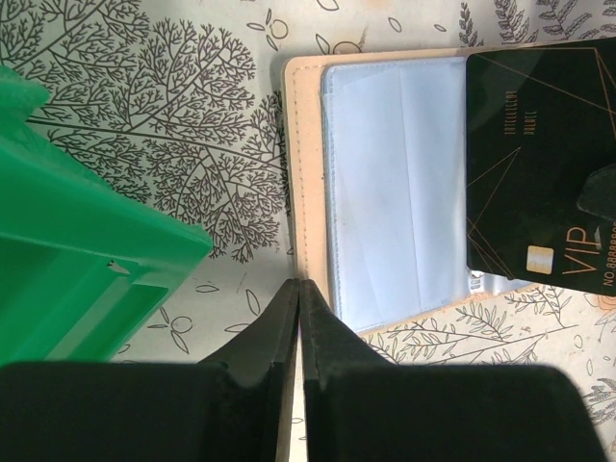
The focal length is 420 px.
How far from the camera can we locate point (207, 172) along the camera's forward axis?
130 mm

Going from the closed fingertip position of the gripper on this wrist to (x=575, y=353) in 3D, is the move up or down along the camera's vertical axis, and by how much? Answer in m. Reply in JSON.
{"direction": "down", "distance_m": 0.047}

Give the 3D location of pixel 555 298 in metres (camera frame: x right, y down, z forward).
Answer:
(0.125, 0.034, 0.207)

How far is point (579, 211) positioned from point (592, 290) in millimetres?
30

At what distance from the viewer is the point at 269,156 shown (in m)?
0.135

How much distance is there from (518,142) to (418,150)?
35 millimetres

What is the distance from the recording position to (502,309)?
0.195 metres

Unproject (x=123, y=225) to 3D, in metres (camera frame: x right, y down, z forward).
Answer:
(-0.031, -0.001, 0.069)

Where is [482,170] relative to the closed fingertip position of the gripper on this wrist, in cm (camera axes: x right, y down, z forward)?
(6.9, -4.3, 0.9)

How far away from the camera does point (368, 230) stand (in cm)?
15.3

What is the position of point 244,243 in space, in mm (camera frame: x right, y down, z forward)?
(-21, 4, 140)

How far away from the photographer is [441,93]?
0.149 metres

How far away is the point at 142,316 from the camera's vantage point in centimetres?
10.0

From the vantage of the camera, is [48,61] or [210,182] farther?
[210,182]

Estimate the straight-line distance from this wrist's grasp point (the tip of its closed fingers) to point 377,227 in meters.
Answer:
0.036

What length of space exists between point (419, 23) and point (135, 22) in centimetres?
9.1

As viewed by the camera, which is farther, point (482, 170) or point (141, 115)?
point (482, 170)

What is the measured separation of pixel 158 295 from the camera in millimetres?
100

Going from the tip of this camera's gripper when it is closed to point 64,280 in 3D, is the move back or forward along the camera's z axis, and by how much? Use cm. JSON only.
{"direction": "back", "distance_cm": 2.9}

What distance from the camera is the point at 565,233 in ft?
0.477

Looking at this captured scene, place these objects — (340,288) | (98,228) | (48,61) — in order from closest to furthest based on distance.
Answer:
(98,228) < (48,61) < (340,288)

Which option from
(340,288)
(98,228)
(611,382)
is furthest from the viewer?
(611,382)

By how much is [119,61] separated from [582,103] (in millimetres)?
140

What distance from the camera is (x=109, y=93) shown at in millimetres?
114

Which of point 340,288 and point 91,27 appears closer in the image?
point 91,27

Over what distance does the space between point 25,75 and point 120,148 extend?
1.12 inches

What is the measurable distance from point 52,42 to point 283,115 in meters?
0.065
